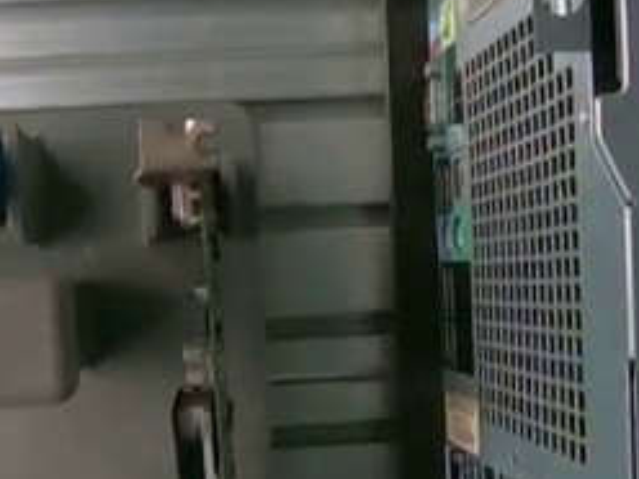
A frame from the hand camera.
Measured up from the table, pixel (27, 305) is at 14.5 cm.
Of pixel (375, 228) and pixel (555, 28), pixel (555, 28) is higher.
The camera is 37.1 cm above the table.
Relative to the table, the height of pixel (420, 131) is 1.8 cm.
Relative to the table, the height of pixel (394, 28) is 1.6 cm.
